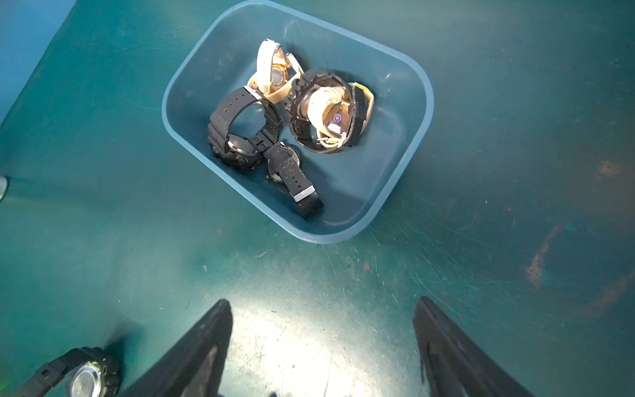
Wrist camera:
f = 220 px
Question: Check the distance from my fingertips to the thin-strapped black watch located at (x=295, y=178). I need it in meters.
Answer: 0.145

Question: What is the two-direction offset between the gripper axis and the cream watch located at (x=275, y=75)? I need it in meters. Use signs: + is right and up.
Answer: (-0.051, 0.085)

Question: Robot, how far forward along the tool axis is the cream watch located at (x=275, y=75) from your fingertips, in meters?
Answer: 0.207

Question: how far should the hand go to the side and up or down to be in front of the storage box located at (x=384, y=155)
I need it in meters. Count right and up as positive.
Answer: (0.066, 0.015)

